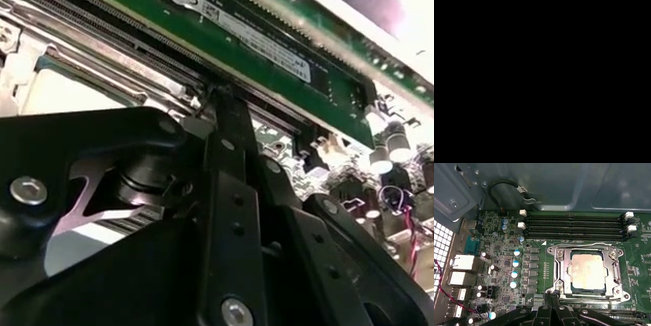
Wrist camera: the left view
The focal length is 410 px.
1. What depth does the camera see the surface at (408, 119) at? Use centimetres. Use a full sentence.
The surface at (408, 119) is at a depth of 15.9cm.
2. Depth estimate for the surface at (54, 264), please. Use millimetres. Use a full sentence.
The surface at (54, 264) appears at a camera distance of 235mm.
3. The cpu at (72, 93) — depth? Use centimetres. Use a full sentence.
The camera sees the cpu at (72, 93) at a depth of 15.3cm.
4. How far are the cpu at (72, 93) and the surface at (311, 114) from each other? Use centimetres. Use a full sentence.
The 3D distance between the cpu at (72, 93) and the surface at (311, 114) comes to 9.1cm.
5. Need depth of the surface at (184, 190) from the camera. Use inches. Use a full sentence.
From the lens, the surface at (184, 190) is about 4.3in away.
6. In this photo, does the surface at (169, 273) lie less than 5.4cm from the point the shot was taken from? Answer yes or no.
no
